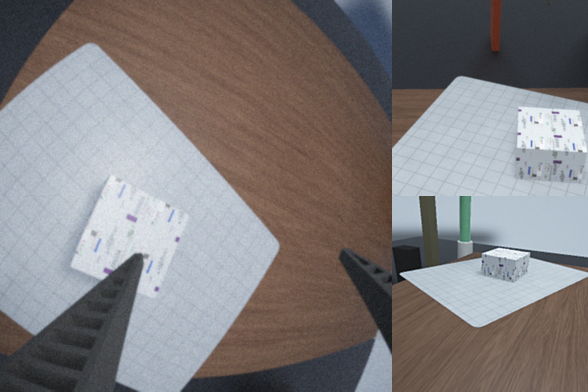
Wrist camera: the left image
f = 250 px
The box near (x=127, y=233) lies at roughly 296 mm from the camera.
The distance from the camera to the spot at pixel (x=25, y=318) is 279 mm.
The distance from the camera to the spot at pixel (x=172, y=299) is 398 mm.
